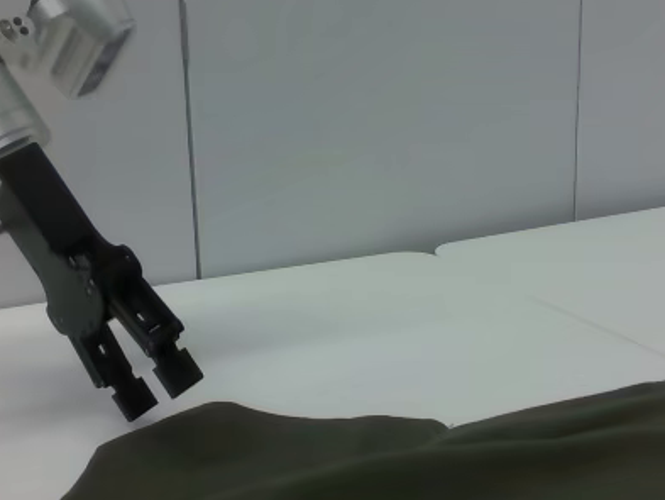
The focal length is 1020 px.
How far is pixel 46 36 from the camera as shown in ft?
1.879

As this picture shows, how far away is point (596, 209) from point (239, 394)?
53.9 centimetres

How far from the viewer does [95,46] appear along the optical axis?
22.47 inches

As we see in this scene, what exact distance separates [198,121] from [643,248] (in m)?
0.408

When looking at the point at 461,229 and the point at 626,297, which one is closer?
the point at 626,297

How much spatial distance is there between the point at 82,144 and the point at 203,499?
0.404 meters

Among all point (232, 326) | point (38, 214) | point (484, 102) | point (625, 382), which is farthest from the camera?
point (484, 102)

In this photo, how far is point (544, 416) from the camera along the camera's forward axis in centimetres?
57.6

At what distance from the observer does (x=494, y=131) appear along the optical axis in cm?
96.6

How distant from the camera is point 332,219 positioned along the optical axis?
0.918m

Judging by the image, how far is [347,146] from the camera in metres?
0.905

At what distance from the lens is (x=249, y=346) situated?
0.708m

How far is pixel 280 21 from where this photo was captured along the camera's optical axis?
85.0cm

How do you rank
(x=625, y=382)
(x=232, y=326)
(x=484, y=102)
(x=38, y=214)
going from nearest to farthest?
1. (x=38, y=214)
2. (x=625, y=382)
3. (x=232, y=326)
4. (x=484, y=102)

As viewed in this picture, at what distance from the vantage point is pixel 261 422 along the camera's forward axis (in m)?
0.576

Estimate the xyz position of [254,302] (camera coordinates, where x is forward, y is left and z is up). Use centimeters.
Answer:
(80.4, 6.1, -4.1)

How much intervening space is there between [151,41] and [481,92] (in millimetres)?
315

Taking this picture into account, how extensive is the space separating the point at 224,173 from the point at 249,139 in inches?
1.42

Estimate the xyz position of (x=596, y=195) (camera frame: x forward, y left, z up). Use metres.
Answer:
(1.037, -0.266, 0.055)

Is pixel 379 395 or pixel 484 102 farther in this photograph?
pixel 484 102

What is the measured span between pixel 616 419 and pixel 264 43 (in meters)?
0.438

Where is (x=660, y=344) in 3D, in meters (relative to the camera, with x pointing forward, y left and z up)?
(0.687, -0.217, -0.062)

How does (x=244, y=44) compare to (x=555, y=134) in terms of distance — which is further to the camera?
(x=555, y=134)
